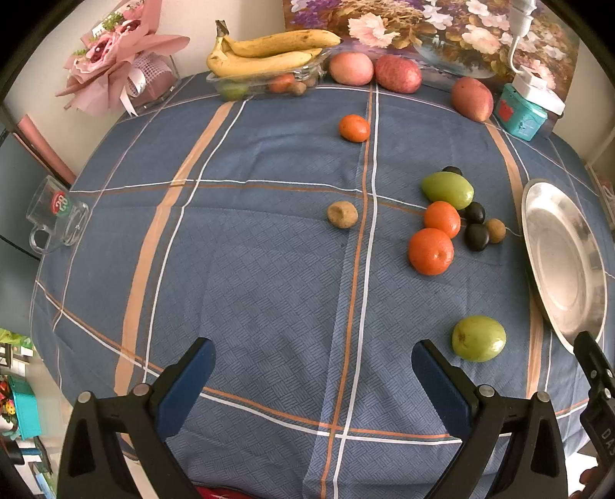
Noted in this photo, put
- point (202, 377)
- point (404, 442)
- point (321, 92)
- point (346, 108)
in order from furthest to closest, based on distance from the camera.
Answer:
1. point (321, 92)
2. point (346, 108)
3. point (404, 442)
4. point (202, 377)

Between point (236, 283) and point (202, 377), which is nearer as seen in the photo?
point (202, 377)

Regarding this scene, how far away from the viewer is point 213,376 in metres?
0.177

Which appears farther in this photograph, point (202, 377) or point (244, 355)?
point (244, 355)

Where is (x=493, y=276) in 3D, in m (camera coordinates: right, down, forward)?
(0.185, 0.007, 0.187)

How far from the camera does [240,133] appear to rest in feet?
0.900

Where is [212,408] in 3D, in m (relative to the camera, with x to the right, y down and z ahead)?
(-0.086, 0.122, 0.167)

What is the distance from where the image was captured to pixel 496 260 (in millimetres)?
192

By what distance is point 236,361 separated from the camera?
0.594 ft

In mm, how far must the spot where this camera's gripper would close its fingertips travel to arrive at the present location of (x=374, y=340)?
74

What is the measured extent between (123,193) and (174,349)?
26.0 centimetres

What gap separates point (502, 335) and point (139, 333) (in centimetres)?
34.3

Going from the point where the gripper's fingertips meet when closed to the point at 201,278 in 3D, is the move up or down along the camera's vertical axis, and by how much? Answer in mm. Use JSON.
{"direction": "up", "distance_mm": 25}

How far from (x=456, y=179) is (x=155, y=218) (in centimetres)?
33.8

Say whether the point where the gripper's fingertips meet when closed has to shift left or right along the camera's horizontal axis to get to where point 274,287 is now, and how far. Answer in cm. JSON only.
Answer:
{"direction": "left", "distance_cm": 3.1}

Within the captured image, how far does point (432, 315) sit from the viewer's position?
0.182 metres

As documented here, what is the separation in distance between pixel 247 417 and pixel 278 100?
1.333ft

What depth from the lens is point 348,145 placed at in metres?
0.249

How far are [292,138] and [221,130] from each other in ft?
0.380

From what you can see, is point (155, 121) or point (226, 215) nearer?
point (226, 215)

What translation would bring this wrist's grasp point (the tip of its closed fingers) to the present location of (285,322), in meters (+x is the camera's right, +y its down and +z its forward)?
(-0.021, 0.009, 0.059)

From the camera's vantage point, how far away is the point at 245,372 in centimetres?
17.7

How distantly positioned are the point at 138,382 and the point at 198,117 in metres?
0.396

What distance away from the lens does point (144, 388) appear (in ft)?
0.196

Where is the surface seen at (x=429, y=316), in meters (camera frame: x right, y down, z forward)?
(0.102, 0.040, 0.182)

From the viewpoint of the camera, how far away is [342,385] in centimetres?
16.8

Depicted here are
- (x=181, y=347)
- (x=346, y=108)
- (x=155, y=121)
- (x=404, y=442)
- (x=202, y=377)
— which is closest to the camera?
(x=202, y=377)
